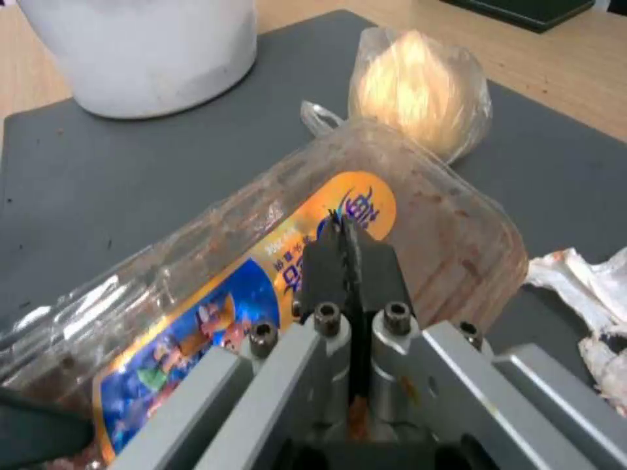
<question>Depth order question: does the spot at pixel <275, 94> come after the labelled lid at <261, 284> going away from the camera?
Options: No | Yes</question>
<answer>Yes</answer>
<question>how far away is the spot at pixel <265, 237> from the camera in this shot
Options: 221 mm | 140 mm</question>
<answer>140 mm</answer>
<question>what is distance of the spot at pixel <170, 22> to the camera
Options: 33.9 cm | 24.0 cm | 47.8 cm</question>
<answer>24.0 cm</answer>
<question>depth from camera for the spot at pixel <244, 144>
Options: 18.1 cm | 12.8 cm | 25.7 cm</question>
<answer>25.7 cm</answer>
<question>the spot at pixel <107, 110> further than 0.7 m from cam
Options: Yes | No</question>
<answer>No</answer>
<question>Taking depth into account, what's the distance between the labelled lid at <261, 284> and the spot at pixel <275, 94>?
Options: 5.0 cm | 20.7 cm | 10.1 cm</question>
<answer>20.7 cm</answer>
